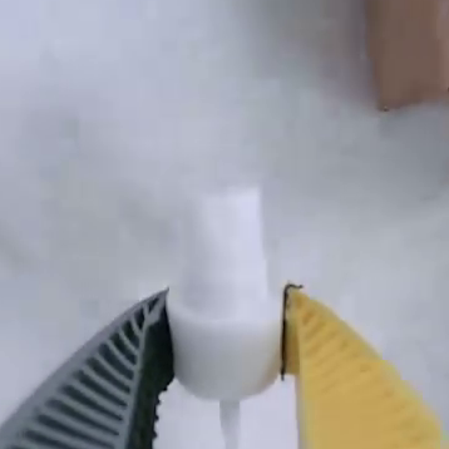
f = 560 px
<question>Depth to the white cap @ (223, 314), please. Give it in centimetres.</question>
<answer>11.2 centimetres</answer>
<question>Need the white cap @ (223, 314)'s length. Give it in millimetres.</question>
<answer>42 millimetres</answer>
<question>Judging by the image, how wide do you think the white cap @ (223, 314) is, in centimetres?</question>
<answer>2.1 centimetres</answer>
